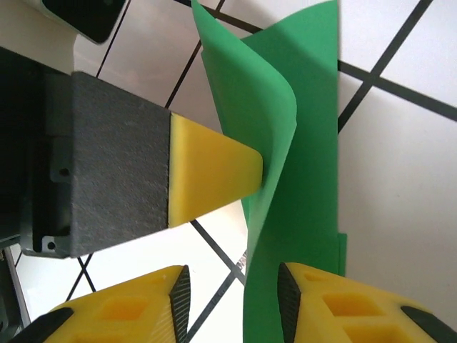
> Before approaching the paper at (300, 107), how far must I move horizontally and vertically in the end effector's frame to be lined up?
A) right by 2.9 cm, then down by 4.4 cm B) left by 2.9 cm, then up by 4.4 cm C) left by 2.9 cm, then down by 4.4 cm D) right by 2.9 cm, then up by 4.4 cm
D
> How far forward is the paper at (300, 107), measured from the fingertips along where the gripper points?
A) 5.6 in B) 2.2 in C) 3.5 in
B
